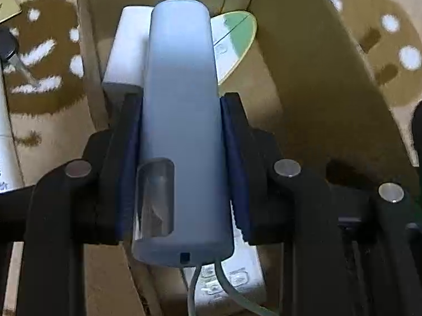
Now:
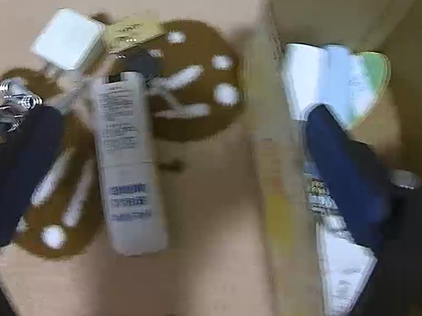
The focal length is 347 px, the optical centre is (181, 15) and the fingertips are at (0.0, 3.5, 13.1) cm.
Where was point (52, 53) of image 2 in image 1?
out of view
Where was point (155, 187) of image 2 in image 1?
[8, 158]
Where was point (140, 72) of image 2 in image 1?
out of view
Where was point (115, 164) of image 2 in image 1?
out of view
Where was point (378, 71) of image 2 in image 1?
[243, 31]
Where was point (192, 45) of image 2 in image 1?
[47, 20]
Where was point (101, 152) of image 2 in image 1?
out of view
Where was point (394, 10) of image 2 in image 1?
out of view
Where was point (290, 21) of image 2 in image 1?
out of view
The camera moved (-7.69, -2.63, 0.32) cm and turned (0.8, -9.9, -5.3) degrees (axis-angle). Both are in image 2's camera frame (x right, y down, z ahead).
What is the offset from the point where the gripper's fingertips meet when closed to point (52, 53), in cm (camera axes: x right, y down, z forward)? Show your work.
Match in image 1: out of view, so can't triangulate
Depth by eye ≈ 27.7 cm
Right of the camera ≈ -10.9 cm
Down from the camera ≈ 3.2 cm
From the fingertips = (right, down, depth) - fingertips = (-10.9, 3.2, 27.7) - (0.0, 3.5, 13.1) = (-10.9, -0.3, 14.6) cm
Between the fingers? no
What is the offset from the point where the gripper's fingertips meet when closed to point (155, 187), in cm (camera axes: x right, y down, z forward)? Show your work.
Match in image 1: (8, 158)
Lens distortion: too large to triangulate
Depth by eye ≈ 22.6 cm
Right of the camera ≈ -1.9 cm
Down from the camera ≈ 12.3 cm
From the fingertips = (right, down, depth) - fingertips = (-1.9, 12.3, 22.6) - (0.0, 3.5, 13.1) = (-1.9, 8.8, 9.5) cm
Between the fingers? no
